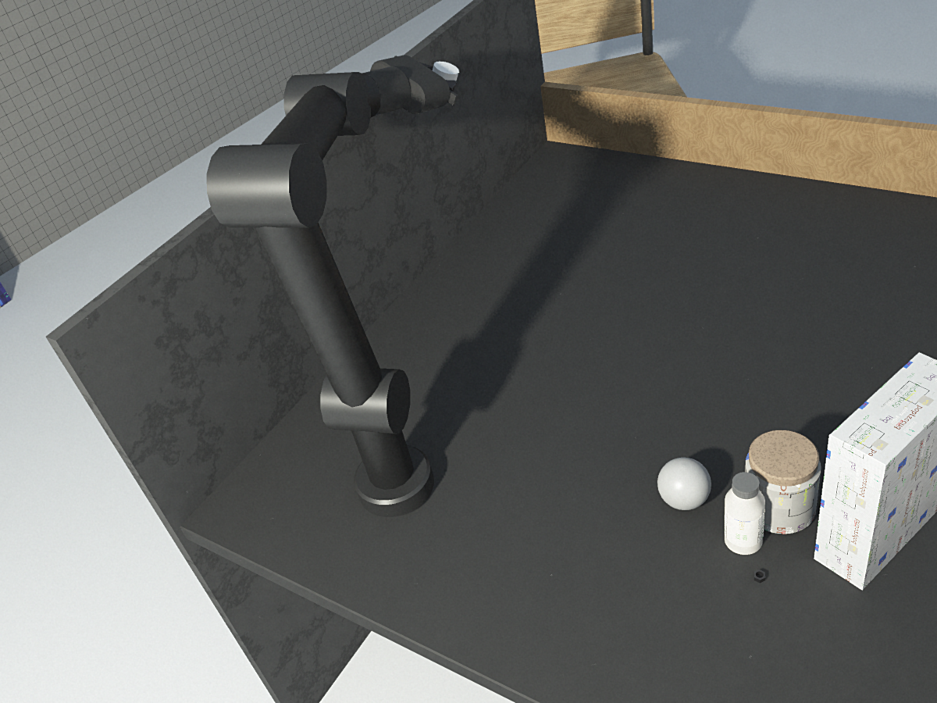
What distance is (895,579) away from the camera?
106.1 cm

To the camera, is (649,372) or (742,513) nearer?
(742,513)

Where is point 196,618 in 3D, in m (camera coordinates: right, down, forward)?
(-0.572, 0.560, 1.932)

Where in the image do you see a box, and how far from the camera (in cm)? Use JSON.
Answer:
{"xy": [881, 475], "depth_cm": 92.9}

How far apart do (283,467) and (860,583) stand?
0.794 meters

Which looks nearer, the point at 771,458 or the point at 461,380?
the point at 771,458

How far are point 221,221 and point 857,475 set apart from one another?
0.703 metres

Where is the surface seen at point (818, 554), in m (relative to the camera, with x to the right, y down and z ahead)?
(0.414, 0.239, 1.086)

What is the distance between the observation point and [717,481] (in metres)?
1.209

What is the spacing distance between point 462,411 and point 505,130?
67.0cm

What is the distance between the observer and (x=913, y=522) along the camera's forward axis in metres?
1.072

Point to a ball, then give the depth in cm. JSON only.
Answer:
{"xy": [684, 483], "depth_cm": 114.2}

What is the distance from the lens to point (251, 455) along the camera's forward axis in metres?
1.397

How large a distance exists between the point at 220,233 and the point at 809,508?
83.4 cm

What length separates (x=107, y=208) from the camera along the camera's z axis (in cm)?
335.3

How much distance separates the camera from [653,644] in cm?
105.2

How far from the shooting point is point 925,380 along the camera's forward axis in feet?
3.245

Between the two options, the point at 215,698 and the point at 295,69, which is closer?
the point at 215,698

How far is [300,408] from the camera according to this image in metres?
1.458
